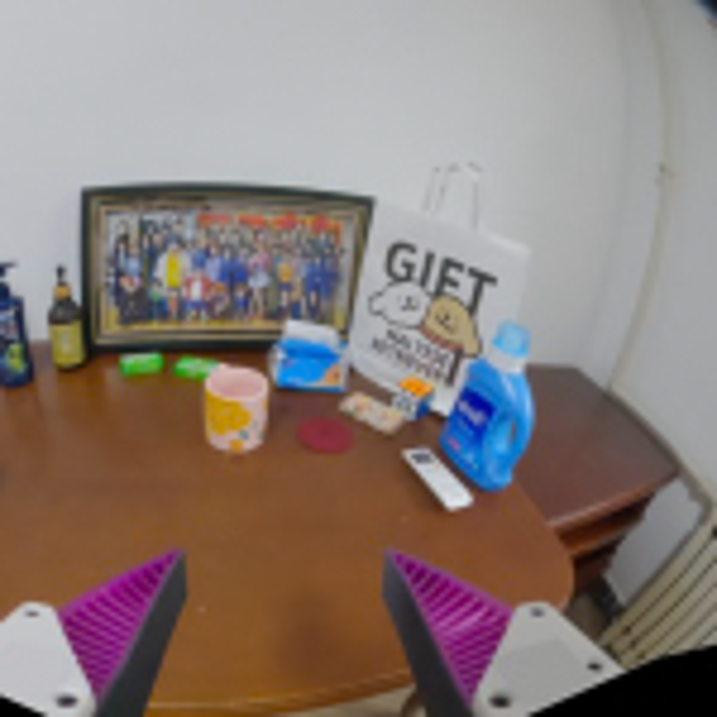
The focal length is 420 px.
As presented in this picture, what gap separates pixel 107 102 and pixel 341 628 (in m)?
0.996

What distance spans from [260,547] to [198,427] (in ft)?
0.832

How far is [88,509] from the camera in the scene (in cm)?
42.1

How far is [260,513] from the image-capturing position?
493 mm

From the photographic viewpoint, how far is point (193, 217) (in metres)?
0.766

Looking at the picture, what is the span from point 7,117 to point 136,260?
0.490 metres

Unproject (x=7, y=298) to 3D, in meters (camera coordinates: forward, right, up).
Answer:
(0.537, -0.606, 0.127)

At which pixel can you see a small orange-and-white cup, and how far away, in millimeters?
[236,408], 554 millimeters

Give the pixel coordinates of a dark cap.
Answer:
[7, 270]

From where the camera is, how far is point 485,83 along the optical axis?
36.07 inches

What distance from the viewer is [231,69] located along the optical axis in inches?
27.90

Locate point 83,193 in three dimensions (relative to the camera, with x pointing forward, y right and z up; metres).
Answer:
(0.635, -0.512, 0.341)

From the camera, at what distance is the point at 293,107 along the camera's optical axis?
79.9 centimetres

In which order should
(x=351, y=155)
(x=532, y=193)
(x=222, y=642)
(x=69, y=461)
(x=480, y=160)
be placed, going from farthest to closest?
1. (x=532, y=193)
2. (x=480, y=160)
3. (x=351, y=155)
4. (x=69, y=461)
5. (x=222, y=642)

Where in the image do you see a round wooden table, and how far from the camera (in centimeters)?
[160,537], 41.9 centimeters

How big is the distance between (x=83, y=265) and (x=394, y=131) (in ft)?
2.492

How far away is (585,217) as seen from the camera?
1216mm

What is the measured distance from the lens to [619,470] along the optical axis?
0.886 metres

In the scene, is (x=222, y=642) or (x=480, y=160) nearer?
(x=222, y=642)

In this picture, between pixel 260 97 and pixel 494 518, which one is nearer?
pixel 494 518

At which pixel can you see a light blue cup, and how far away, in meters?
[313,356], 0.777 meters
